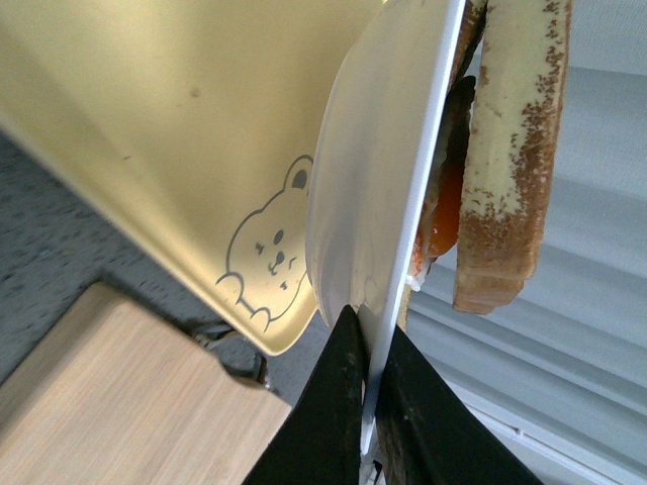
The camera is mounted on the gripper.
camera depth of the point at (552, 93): 7.7 cm
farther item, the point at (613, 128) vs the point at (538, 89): the point at (613, 128)
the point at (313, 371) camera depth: 7.6 cm
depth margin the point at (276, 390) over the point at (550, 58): 23.4 cm
